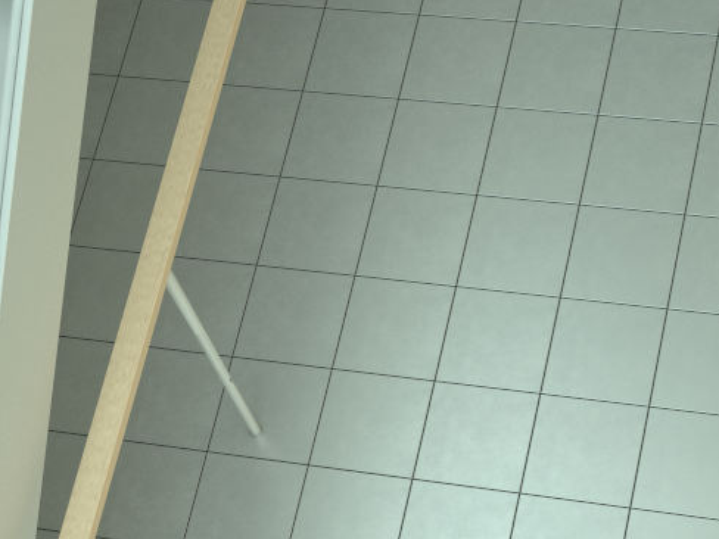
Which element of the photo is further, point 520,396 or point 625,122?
point 625,122

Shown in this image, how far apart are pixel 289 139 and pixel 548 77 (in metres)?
0.85

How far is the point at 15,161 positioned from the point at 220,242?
151cm

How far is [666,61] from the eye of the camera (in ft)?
14.4

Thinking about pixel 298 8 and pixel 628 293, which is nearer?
pixel 628 293

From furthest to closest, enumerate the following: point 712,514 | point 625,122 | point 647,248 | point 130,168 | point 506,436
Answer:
point 130,168
point 625,122
point 647,248
point 506,436
point 712,514

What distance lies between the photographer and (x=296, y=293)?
4.18m

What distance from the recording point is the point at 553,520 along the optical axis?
358 centimetres

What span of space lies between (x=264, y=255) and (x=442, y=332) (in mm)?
648

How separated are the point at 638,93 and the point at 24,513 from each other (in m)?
2.44

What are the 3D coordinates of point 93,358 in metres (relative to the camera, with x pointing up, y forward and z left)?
(-0.27, 4.19, 0.84)

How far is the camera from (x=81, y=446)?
4020 millimetres

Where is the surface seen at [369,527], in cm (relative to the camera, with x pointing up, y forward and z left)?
(-71, 368, -2)

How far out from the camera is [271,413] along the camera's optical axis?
3957 millimetres

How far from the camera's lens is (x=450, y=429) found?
3.81 m

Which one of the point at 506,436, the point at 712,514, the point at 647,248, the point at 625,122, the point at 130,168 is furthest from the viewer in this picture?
the point at 130,168

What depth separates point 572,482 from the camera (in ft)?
11.9

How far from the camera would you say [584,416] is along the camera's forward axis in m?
3.75

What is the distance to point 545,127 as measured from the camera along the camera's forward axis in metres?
4.34

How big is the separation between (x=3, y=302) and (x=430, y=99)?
6.67 feet

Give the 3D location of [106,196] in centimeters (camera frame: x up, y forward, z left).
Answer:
(21, 452, 81)

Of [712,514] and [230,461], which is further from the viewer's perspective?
[230,461]

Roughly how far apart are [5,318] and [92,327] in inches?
57.6
